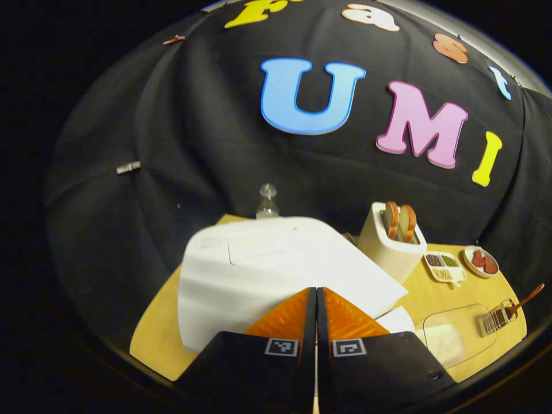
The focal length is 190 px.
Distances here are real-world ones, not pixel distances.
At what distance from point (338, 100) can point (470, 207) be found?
2.358 feet

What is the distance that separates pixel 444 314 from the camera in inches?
9.13

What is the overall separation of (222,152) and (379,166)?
0.498m

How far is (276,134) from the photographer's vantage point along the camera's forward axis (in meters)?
0.512

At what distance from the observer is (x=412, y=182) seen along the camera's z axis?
48.7cm

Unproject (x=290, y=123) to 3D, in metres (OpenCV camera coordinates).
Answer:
(0.031, -0.272, 0.483)

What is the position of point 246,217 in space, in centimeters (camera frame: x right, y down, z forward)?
(-10.8, 4.0, 65.9)

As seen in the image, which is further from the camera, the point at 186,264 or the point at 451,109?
the point at 451,109

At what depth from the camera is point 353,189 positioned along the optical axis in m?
0.549

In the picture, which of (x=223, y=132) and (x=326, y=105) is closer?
(x=326, y=105)

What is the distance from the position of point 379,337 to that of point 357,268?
0.417ft

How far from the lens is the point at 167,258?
709 millimetres

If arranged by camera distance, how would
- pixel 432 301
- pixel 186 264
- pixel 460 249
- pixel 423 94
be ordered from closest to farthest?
pixel 186 264 < pixel 432 301 < pixel 423 94 < pixel 460 249

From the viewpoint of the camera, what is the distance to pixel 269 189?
0.521 metres

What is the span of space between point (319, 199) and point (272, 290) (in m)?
0.466

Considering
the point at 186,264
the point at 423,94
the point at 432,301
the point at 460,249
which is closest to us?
the point at 186,264

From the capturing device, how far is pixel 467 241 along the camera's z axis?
19.85 inches

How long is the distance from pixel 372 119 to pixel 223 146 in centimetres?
46.1

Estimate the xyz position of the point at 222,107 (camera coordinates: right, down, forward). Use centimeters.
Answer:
(-18.5, -34.6, 48.4)

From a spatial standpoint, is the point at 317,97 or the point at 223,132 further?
the point at 223,132

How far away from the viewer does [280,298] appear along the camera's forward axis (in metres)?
0.147

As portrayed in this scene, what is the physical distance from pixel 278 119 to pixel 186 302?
1.721 ft

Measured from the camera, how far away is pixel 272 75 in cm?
41.4
